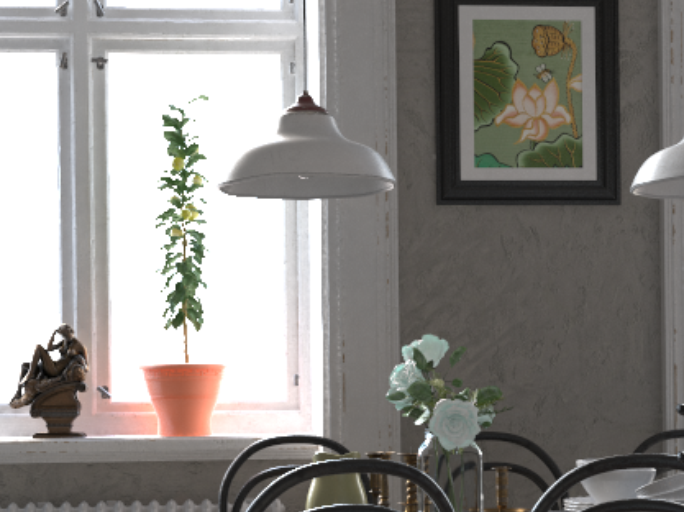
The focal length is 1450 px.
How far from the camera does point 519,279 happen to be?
4.06 m

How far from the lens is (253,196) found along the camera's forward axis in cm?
321

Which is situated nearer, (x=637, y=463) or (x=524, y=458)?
(x=637, y=463)

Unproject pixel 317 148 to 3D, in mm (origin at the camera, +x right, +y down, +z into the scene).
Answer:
(-49, -211, 2922)

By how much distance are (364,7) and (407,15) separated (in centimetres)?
13

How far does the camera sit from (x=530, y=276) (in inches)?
160

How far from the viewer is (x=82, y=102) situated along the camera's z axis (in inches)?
171

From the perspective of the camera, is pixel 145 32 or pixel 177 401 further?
pixel 145 32

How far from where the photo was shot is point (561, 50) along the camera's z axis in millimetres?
4124

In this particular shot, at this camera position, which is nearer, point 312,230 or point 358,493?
point 358,493

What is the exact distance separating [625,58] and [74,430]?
1908 mm

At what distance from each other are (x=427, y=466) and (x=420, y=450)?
43 millimetres

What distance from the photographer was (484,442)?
13.1ft

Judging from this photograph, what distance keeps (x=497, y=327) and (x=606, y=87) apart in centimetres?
73

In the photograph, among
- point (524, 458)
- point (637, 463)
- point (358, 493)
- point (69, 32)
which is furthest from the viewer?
point (69, 32)

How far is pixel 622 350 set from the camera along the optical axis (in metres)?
4.07

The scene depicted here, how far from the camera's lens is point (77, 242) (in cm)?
430

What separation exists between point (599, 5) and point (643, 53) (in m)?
0.18

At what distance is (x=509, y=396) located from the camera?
13.2 ft

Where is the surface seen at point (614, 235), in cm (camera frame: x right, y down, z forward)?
(76, -5, 410)

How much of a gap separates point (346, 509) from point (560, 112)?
199 centimetres

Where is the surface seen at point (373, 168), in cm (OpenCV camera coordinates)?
(6, -17, 296)

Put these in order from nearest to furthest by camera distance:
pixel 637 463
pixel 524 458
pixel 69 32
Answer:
pixel 637 463
pixel 524 458
pixel 69 32
